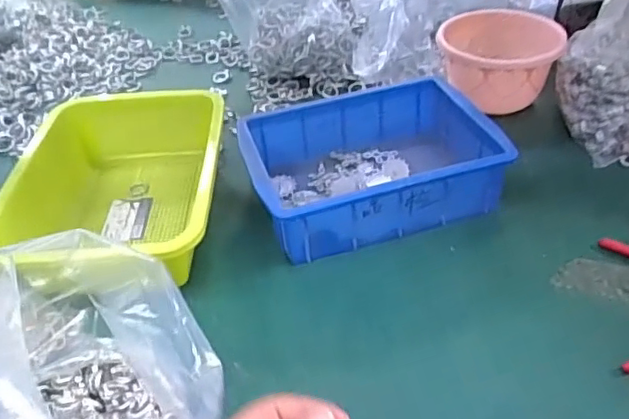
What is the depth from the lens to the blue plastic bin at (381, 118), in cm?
61.6
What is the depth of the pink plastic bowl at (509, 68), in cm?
72.7
